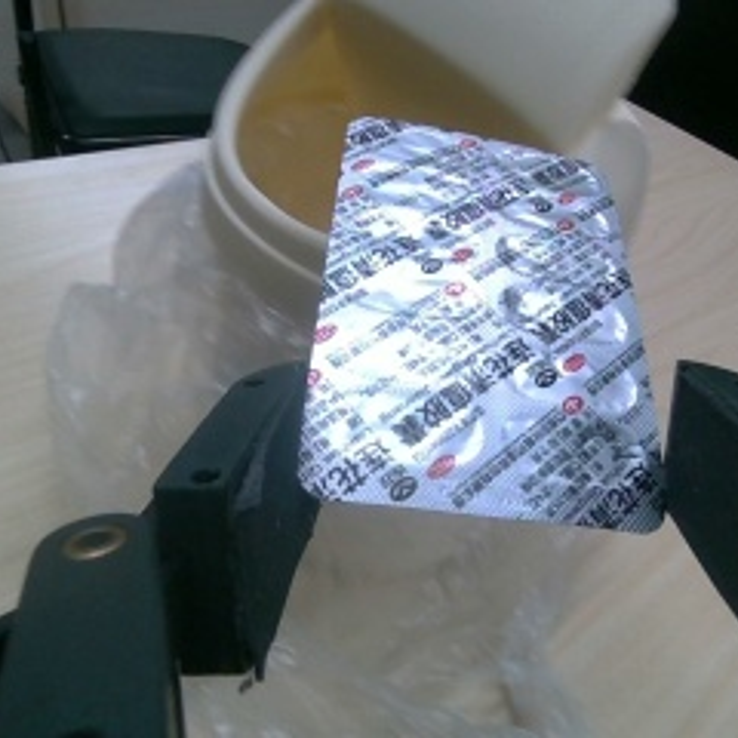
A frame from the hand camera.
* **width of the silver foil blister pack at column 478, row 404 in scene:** 4.9 cm
